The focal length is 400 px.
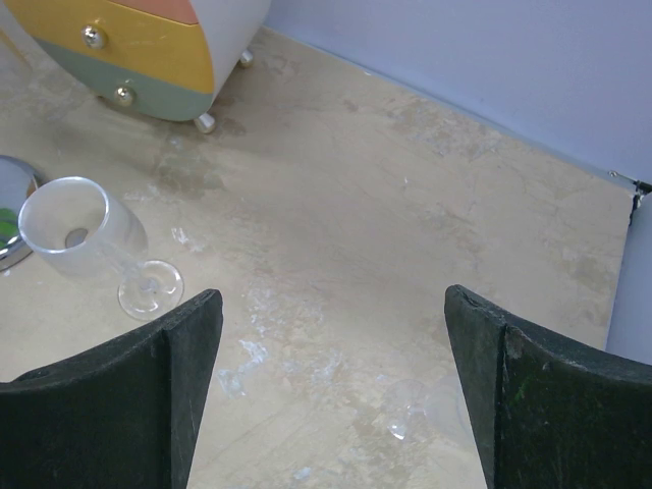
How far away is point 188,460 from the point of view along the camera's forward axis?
11.7cm

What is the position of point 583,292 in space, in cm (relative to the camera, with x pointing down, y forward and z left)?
(5.2, 47.7, -30.2)

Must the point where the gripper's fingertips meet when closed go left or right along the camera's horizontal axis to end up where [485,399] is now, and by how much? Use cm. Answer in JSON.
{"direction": "right", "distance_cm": 4.3}

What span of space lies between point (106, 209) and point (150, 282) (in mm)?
184

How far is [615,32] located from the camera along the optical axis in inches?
16.98

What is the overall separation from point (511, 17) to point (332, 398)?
1.564ft

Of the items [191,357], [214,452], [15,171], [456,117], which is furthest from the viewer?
[456,117]

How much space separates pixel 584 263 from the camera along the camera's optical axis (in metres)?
0.49

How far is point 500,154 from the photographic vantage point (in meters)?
0.55

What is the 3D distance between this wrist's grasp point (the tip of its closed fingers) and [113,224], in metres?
0.20

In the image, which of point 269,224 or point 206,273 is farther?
point 269,224

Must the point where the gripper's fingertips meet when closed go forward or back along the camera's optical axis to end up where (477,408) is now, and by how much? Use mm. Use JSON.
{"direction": "back", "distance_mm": 33}

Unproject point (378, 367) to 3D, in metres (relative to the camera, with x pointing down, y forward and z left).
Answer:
(0.124, 0.423, -0.048)

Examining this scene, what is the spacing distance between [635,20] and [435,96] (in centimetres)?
23.9

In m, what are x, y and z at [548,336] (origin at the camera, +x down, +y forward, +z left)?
(0.021, 0.094, -0.051)

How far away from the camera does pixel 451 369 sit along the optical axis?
1.406ft

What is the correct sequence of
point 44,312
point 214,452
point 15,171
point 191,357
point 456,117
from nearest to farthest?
point 191,357, point 214,452, point 44,312, point 15,171, point 456,117

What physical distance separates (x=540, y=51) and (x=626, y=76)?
0.330ft

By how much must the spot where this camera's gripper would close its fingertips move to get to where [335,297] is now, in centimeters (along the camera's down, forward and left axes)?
(3.8, 29.9, -0.4)

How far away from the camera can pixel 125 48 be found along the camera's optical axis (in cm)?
39.5

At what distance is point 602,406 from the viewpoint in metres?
0.06

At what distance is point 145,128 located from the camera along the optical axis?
512 millimetres

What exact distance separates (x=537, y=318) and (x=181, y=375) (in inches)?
17.66

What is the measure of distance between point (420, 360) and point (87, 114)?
51.4cm

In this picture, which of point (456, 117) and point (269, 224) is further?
point (456, 117)

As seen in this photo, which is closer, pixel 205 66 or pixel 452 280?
pixel 205 66

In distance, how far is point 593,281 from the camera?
1.590ft
